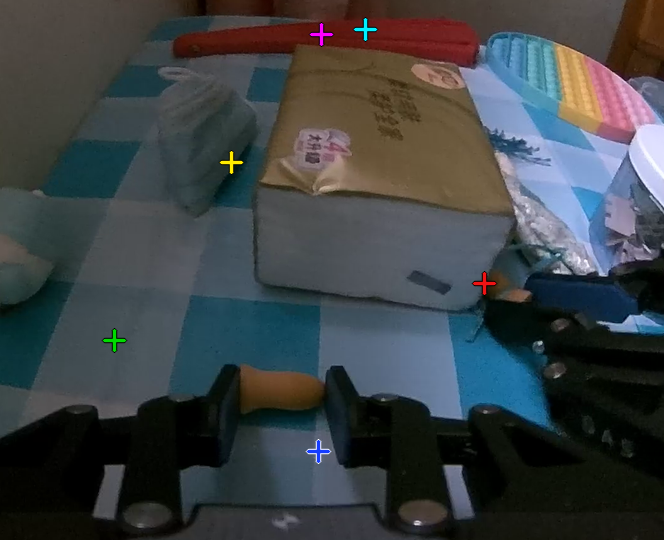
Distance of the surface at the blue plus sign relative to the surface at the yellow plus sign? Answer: ~15.1 centimeters
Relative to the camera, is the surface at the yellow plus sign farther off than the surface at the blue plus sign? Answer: yep
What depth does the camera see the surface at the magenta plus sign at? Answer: Around 36.3 centimeters.
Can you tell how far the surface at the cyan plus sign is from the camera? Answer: It's 37.4 centimeters away.
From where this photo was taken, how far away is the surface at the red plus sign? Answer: Around 18.5 centimeters.
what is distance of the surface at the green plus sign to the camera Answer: Approximately 17.0 centimeters.
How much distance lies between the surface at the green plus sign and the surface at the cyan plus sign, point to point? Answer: Looks like 33.5 centimeters.
